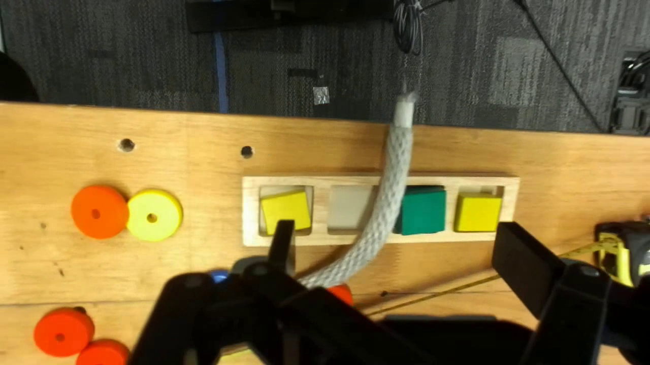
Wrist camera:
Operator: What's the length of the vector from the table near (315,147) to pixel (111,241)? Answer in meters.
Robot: 0.161 metres
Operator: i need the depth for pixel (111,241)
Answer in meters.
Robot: 0.268 metres
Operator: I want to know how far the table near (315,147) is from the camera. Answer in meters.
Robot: 0.275 metres
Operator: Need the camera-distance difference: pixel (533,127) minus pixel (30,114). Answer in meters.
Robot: 1.034 metres
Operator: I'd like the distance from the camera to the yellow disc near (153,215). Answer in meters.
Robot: 0.264 metres
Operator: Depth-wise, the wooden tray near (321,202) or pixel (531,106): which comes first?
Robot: the wooden tray near (321,202)
